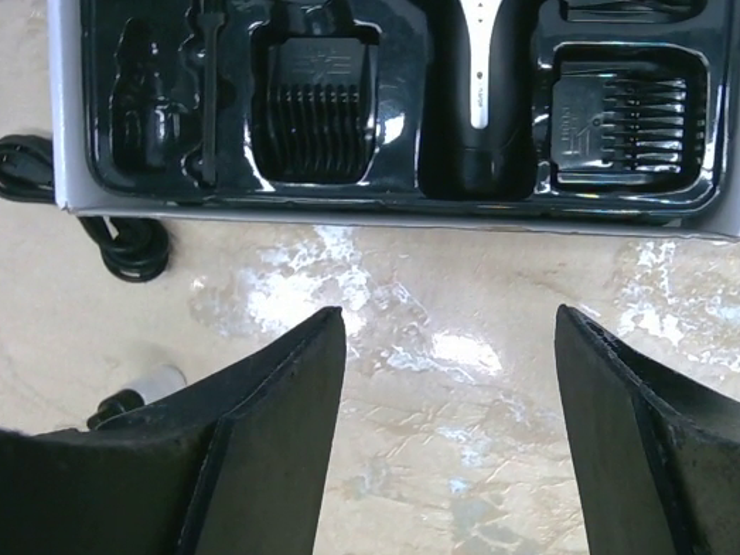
- Does a 20 cm forward stroke of the gripper leave the fingertips short of the clipper at column 481, row 46?
(A) No (B) Yes
- (A) No
- Which sideways direction, as seen in the image, moves the gripper away from the clipper at column 481, row 46?
(A) right (B) left
- (B) left
